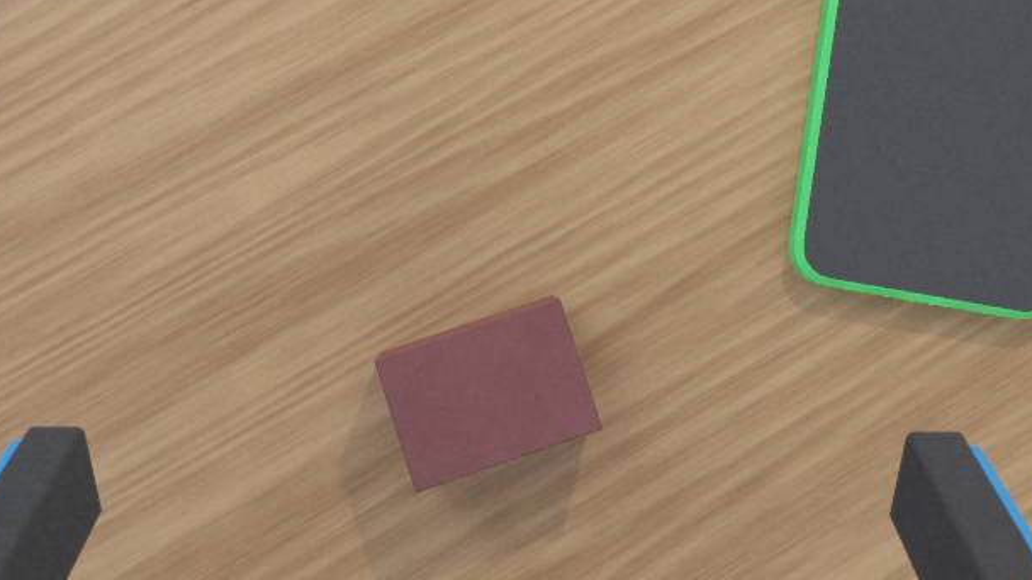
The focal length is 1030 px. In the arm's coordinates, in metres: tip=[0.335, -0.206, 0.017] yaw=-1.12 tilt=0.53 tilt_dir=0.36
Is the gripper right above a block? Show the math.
Block: pixel (487, 392)
Where the gripper would land: (479, 375)
Gap right in the image ≈ 0.001 m
Gap up in the image ≈ -0.004 m
Image right, in the arm's axes = (cos(yaw), sin(yaw)) = (cos(-1.12), sin(-1.12)) = (0.436, -0.900)
Image up, in the arm's axes = (-sin(yaw), cos(yaw)) = (0.900, 0.436)
Move = gap right · image right + gap up · image up = 0.001 · (0.436, -0.900) + (-0.004) · (0.900, 0.436) = (-0.003, -0.003) m
Target = tip + move = (0.335, -0.206) + (-0.003, -0.003) = (0.332, -0.209) m
Distance to move = √((-0.003)² + (-0.003)²) = 0.004 m
Lined up (within 0.02 m)? 0.004 < 0.02, so yes
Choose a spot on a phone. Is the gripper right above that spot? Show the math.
Phone: pixel (954, 38)
Where the gripper would land: (479, 375)
Gap right in the image ≈ 0.129 m
Gap up in the image ≈ 0.088 m
Image right, in the arm's axes = (cos(yaw), sin(yaw)) = (cos(-1.12), sin(-1.12)) = (0.436, -0.900)
Image up, in the arm's axes = (-sin(yaw), cos(yaw)) = (0.900, 0.436)
Move = gap right · image right + gap up · image up = 0.129 · (0.436, -0.900) + 0.088 · (0.900, 0.436) = (0.135, -0.078) m
Target = tip + move = (0.335, -0.206) + (0.135, -0.078) = (0.470, -0.284) m
Distance to move = √(0.135² + (-0.078)²) = 0.156 m
Lined up (within 0.02 m)? 0.156 ≥ 0.02, so no
